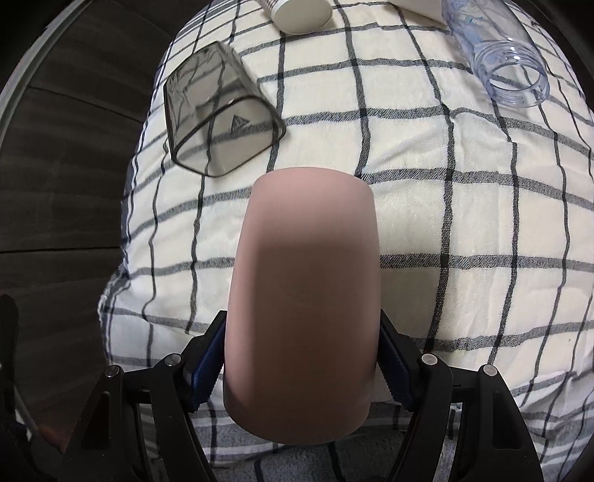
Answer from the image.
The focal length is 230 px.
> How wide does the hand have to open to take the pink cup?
6.2 cm
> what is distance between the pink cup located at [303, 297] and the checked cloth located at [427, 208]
9.4 cm
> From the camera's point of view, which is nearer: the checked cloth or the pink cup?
The pink cup
